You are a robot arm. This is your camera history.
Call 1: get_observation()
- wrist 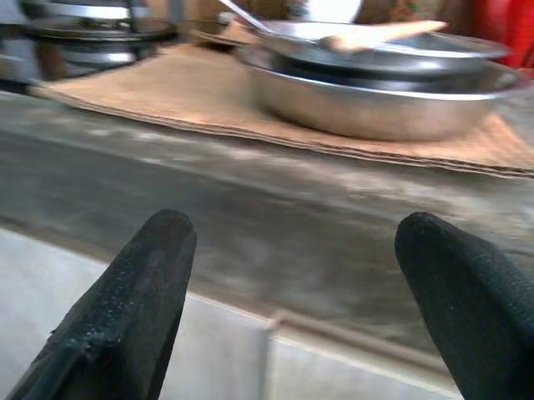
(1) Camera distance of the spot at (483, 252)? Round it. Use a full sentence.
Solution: Along the camera's viewing axis, the spot at (483, 252) is 7 centimeters out.
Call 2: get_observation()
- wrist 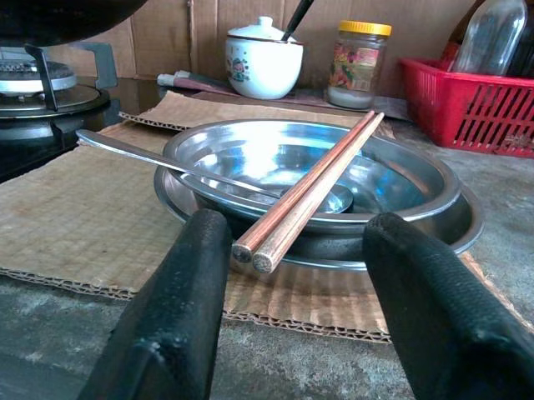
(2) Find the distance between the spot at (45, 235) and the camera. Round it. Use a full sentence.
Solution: From the viewpoint of this photo, the spot at (45, 235) is 16 centimeters away.
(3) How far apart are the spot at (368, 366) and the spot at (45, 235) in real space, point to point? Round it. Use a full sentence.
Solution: A straight line from the spot at (368, 366) to the spot at (45, 235) would be 15 centimeters long.
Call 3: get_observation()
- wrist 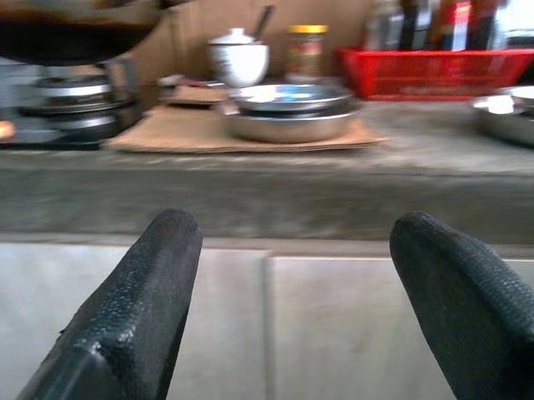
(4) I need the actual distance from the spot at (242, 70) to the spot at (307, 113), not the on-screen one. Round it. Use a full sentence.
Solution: The 3D distance between the spot at (242, 70) and the spot at (307, 113) comes to 41 centimeters.
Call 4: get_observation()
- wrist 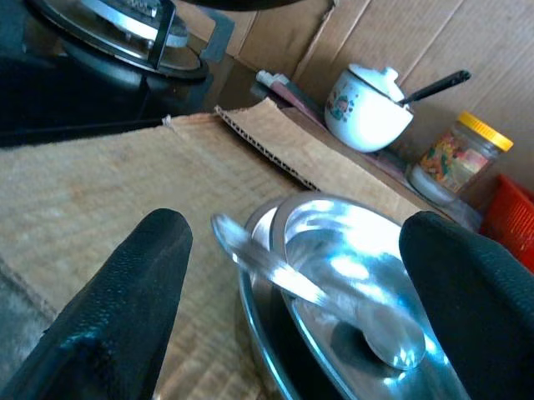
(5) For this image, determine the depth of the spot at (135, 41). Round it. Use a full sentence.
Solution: The camera's distance to the spot at (135, 41) comes out to 33 centimeters.
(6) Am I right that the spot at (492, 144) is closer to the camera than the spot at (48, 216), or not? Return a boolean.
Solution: false
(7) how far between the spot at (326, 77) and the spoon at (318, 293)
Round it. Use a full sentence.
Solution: The spoon at (318, 293) lies at a distance from the spot at (326, 77) of about 51 centimeters.
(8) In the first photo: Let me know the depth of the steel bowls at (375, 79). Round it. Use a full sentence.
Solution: The camera sees the steel bowls at (375, 79) at a depth of 16 centimeters.
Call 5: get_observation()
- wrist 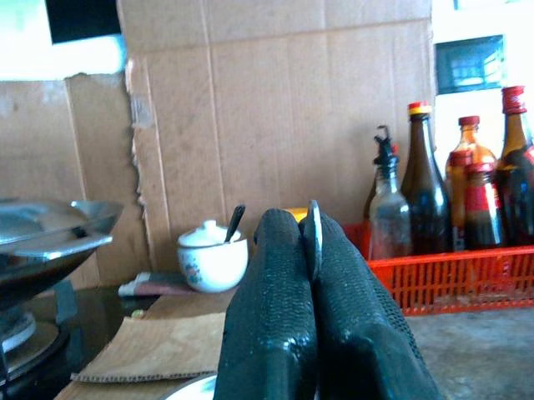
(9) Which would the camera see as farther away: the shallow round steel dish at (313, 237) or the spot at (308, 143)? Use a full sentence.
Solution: Ranking the shallow round steel dish at (313, 237) and the spot at (308, 143) by depth, the farther comes out as the spot at (308, 143).
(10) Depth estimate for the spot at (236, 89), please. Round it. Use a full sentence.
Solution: Judging by eye, the spot at (236, 89) is 61 centimeters from the camera.
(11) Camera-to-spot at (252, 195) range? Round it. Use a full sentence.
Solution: The distance from the camera to the spot at (252, 195) is 63 centimeters.
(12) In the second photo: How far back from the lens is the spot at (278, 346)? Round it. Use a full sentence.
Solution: The depth of the spot at (278, 346) is 12 centimeters.
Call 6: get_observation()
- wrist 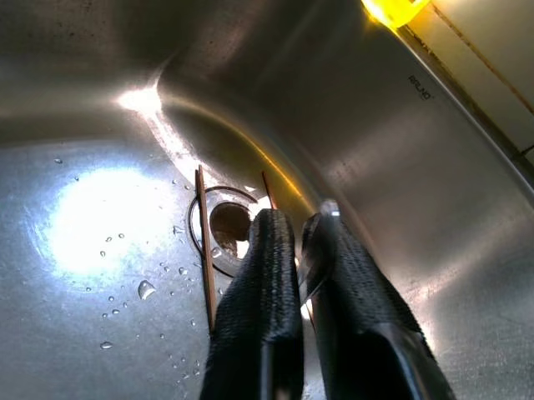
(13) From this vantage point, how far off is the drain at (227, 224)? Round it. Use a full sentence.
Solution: The photo places the drain at (227, 224) at a depth of 34 centimeters.
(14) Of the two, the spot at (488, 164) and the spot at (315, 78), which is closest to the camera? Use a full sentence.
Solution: Between the spot at (488, 164) and the spot at (315, 78), the lens is nearest to the spot at (488, 164).
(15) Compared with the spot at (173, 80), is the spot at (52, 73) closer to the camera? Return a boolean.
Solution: true
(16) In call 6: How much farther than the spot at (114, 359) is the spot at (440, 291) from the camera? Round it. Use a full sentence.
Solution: The difference in camera distance, the spot at (440, 291) minus the spot at (114, 359), is 9 centimeters.
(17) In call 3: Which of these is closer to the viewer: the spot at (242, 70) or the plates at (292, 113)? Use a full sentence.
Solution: Of the two, the spot at (242, 70) and the plates at (292, 113), the one nearest the camera is the plates at (292, 113).
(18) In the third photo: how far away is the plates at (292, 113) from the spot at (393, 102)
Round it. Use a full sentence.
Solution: The segment joining the spot at (393, 102) and the plates at (292, 113) has a length of 33 centimeters.
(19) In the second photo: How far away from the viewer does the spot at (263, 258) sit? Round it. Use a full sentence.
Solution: The camera sees the spot at (263, 258) at a depth of 8 centimeters.
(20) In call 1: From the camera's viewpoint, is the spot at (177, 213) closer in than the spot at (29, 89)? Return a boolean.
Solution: true
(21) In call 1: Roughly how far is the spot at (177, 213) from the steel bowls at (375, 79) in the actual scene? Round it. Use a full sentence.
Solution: The distance from the spot at (177, 213) to the steel bowls at (375, 79) is 11 centimeters.
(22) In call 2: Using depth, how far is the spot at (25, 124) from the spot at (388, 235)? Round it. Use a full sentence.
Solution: The 3D distance between the spot at (25, 124) and the spot at (388, 235) comes to 36 centimeters.
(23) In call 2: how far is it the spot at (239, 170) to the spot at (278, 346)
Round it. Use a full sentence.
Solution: The distance from the spot at (239, 170) to the spot at (278, 346) is 11 centimeters.
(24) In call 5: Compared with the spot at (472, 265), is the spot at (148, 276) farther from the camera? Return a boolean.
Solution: true
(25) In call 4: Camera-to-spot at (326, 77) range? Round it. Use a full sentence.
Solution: The photo places the spot at (326, 77) at a depth of 56 centimeters.
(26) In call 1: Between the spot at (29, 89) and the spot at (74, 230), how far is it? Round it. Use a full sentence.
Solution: Measured point to point, the spot at (74, 230) and the spot at (29, 89) are 10 centimeters apart.
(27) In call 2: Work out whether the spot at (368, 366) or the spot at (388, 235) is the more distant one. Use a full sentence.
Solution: Of the spot at (368, 366) and the spot at (388, 235), the camera is farther from the spot at (368, 366).
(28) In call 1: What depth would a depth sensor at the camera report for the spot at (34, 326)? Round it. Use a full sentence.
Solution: The spot at (34, 326) appears at a camera distance of 30 centimeters.
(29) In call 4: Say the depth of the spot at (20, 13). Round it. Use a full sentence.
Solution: From where the picture was taken, the spot at (20, 13) is about 28 centimeters away.
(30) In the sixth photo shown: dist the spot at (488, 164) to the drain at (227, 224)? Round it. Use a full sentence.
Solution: The estimated distance from the drain at (227, 224) to the spot at (488, 164) is 25 centimeters.
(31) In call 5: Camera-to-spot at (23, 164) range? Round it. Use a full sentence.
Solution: Relative to the camera, the spot at (23, 164) sits at a depth of 63 centimeters.
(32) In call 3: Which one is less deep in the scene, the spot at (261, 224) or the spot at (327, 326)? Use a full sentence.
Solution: Checking the spot at (261, 224) against the spot at (327, 326), the one with less depth is the spot at (261, 224).
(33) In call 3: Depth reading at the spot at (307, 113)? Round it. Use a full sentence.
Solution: The estimated depth of the spot at (307, 113) from the camera is 32 centimeters.
